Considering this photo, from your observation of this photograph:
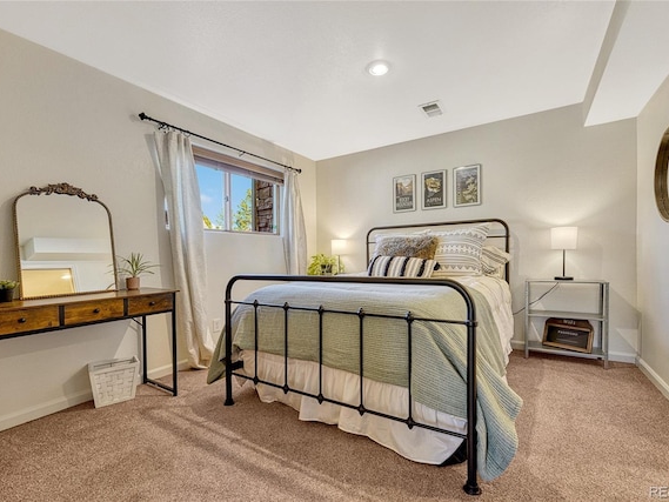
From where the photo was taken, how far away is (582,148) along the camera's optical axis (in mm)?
2831

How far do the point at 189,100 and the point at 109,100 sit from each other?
0.59 metres

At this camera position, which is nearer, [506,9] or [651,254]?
[506,9]

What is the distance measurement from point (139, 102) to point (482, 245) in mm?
3165

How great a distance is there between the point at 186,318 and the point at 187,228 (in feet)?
2.46

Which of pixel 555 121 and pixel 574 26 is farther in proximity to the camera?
pixel 555 121

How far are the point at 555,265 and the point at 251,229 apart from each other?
313cm

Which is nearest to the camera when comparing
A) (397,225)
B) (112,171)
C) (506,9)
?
(506,9)

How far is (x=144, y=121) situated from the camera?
2641mm

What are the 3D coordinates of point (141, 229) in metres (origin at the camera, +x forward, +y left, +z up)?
(2.63, 1.52, 0.17)

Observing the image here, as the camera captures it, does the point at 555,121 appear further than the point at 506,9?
Yes

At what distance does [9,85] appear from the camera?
79.4 inches

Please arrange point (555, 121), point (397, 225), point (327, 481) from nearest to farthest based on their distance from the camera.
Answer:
point (327, 481), point (555, 121), point (397, 225)

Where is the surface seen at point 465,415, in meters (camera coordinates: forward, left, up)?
(1.29, -0.53, -0.67)

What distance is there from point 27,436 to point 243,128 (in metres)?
2.87

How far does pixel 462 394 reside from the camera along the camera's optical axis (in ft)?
4.27

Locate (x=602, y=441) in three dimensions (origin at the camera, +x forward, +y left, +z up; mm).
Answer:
(1559, -1347, -956)

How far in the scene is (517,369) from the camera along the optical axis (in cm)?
258

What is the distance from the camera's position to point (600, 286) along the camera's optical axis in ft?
8.96

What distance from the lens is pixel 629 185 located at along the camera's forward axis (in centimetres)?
266

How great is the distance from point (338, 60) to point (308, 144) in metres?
1.67

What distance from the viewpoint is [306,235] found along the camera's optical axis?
4.20 meters

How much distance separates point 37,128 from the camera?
211cm
